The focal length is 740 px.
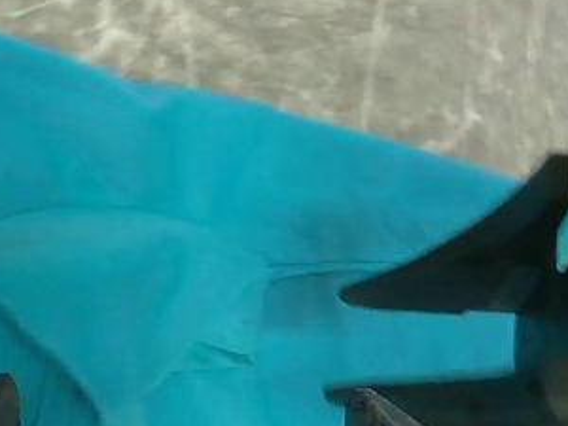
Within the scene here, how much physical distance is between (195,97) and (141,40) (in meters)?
0.037

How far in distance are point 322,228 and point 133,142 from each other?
0.141 metres

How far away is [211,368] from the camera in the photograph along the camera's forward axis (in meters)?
0.370

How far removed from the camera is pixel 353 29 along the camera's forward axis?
19.32 inches

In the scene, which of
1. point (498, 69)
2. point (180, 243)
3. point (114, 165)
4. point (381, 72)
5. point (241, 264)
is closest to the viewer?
point (114, 165)

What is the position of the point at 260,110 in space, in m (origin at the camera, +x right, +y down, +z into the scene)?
(-0.014, -0.054, 0.415)

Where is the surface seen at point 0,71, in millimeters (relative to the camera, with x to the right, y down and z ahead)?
(-114, -57, 298)

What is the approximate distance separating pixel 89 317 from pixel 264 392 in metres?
0.123

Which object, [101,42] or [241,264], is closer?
[101,42]

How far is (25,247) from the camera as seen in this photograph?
300 mm

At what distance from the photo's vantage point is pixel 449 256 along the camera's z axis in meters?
0.304

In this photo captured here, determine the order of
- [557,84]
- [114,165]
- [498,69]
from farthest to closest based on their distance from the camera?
[557,84], [498,69], [114,165]

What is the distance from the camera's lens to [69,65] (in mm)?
322

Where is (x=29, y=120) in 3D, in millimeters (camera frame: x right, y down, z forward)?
(-105, -38, 304)

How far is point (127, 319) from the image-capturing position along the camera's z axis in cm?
32.9

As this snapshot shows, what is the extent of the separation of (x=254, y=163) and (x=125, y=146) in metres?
0.087

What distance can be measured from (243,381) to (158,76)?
161 millimetres

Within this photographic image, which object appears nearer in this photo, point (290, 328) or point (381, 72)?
point (290, 328)

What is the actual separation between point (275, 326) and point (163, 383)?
81 millimetres

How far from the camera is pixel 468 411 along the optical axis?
0.869 ft

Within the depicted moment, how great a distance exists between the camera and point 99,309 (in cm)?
31.7

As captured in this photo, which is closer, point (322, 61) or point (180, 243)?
point (180, 243)

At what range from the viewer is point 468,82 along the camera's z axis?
59.1 cm
